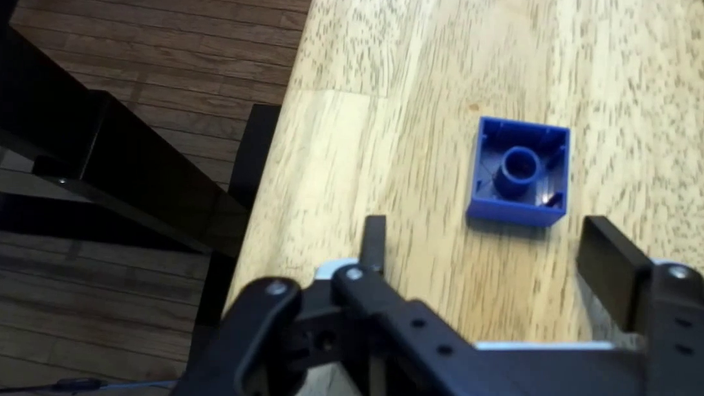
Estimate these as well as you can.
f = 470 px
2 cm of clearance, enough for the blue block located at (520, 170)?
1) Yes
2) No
2

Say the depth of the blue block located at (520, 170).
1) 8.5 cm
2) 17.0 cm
2

